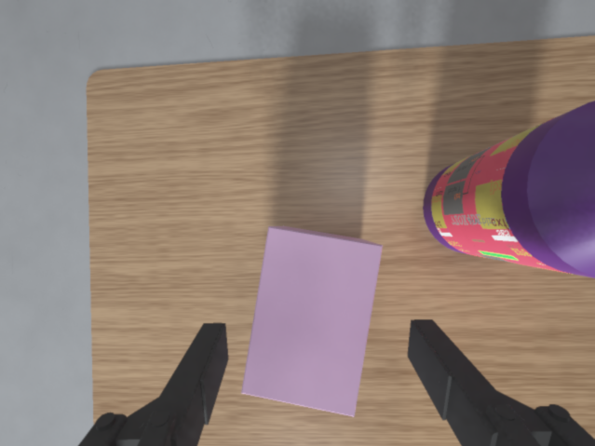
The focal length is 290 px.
Between the block at column 312, row 318 and pixel column 185, row 321, the object deeper in the scene is pixel column 185, row 321.
Looking at the bottle at column 523, row 197 and pixel column 155, row 0, what sits nearer the lens is the bottle at column 523, row 197.
Pixel column 29, row 194 sits 8.6 inches from the camera.
The camera sees pixel column 459, row 181 at a depth of 5.9 inches.
Of the pair pixel column 331, row 269 and pixel column 398, row 262, the one farther out is pixel column 398, row 262.
